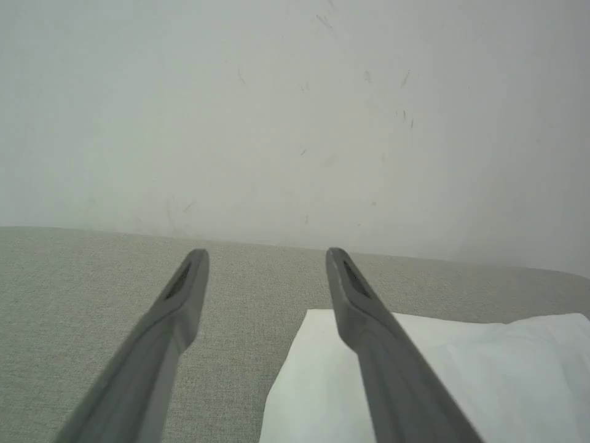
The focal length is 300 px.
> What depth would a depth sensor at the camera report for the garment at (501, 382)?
253 millimetres or so.
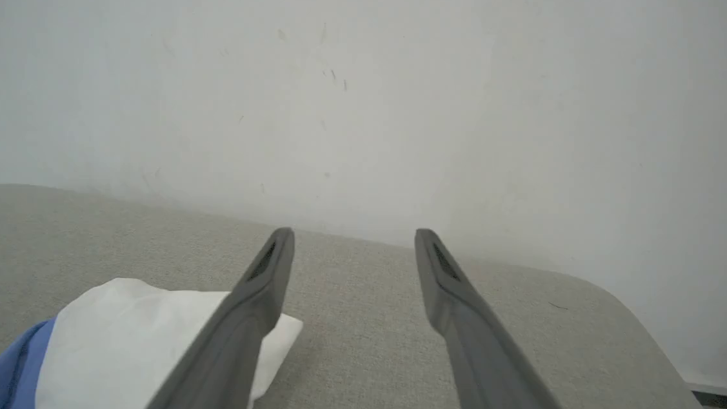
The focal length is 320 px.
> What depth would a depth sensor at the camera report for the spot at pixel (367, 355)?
279 millimetres or so.
